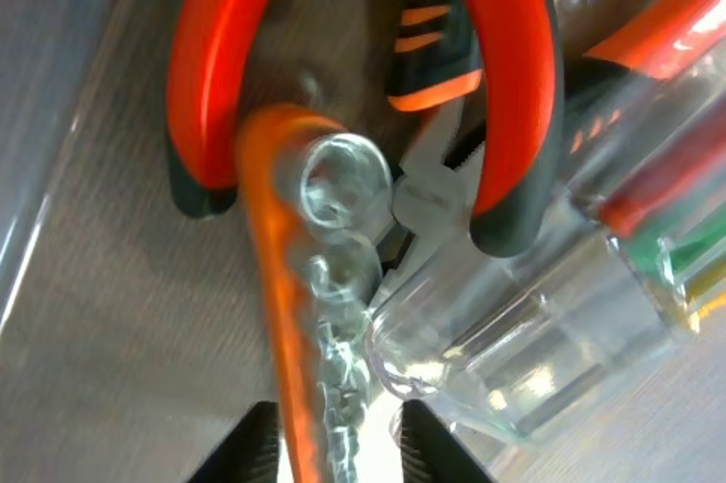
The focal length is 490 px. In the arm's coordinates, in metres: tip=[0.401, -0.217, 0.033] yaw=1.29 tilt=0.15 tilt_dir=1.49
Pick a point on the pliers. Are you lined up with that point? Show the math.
Pliers: at (510, 9)
Where the gripper would land: (318, 317)
Error right in the picture ≈ 0.024 m
Error up in the picture ≈ 0.073 m
Picture right, in the arm's axes = (cos(yaw), sin(yaw)) = (cos(1.29), sin(1.29)) = (0.277, 0.961)
Picture up, in the arm's axes = (-sin(yaw), cos(yaw)) = (-0.961, 0.277)
Move = error right × picture right + error up × picture up = 0.024 × (0.277, 0.961) + 0.073 × (-0.961, 0.277) = (-0.064, 0.043) m
Goal = tip + move = (0.401, -0.217) + (-0.064, 0.043) = (0.337, -0.174) m
Length of the move = √((-0.064)² + 0.043²) = 0.077 m
Lined up (within 0.02 m)? 0.077 ≥ 0.02, so no
